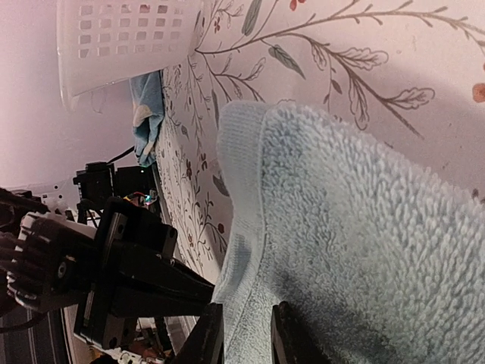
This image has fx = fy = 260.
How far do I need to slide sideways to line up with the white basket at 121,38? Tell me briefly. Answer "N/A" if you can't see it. Estimate: 88mm left.
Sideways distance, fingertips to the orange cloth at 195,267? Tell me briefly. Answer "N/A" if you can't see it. N/A
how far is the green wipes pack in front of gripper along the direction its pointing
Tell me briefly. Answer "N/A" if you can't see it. N/A
